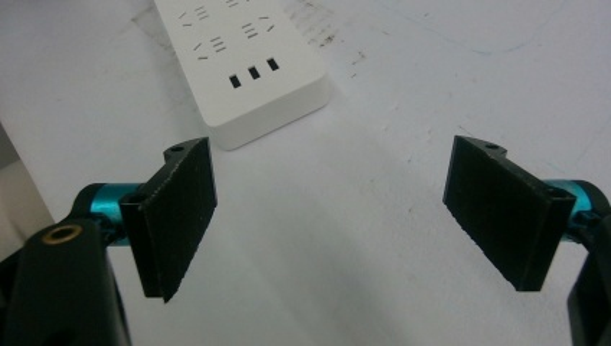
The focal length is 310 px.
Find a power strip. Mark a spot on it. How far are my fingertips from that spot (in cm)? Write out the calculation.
Where the fingertips would meet: pixel (329, 196), depth ≈ 11.2 cm
Power strip: pixel (252, 68), depth ≈ 20.8 cm
Ahead = object depth - fingertip depth = 20.8 - 11.2 = 9.6 cm
Right of the fingertips ≈ -4.3 cm
Down from the fingertips ≈ -7.8 cm
Straight-line distance = sqrt(ahead^2 + right^2 + down^2) = sqrt(9.6^2 + (-4.3)^2 + (-7.8)^2) = 13.1 cm
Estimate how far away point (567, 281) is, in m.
0.160
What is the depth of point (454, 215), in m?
0.110
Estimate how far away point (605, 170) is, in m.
0.185
